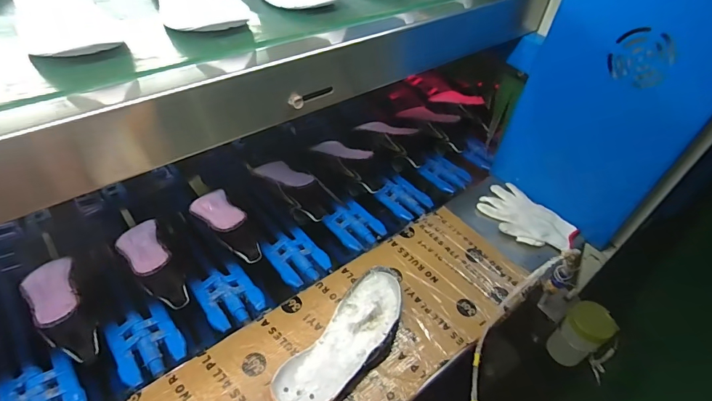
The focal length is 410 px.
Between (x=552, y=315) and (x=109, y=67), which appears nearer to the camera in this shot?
(x=109, y=67)

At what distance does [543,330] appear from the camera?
2.567ft

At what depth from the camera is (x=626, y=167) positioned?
844 mm

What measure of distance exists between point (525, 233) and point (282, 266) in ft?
1.536

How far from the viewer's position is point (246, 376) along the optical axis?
0.568 metres

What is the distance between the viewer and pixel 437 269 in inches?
28.69

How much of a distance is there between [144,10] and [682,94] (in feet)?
2.695

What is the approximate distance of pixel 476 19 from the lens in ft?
2.745

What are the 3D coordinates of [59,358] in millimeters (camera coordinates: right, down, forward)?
(-440, 235, 602)

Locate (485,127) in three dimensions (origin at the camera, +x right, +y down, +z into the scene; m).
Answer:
(0.331, -0.187, 1.035)

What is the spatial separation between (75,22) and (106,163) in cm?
29.1

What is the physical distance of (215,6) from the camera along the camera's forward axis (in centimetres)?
53.5

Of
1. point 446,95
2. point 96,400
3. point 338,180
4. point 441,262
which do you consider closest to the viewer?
point 96,400

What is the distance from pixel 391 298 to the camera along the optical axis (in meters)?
0.627

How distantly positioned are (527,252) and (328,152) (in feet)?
1.482

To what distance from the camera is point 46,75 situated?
409mm

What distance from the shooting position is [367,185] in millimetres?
861

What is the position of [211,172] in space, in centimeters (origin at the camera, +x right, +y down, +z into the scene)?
(-33.6, -6.5, 94.0)

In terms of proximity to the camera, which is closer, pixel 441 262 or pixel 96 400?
pixel 96 400

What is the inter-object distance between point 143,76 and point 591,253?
0.837m

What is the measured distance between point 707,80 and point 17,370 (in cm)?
113.4

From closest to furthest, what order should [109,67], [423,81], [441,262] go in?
[109,67], [441,262], [423,81]

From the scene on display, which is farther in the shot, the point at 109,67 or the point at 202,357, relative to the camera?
the point at 202,357
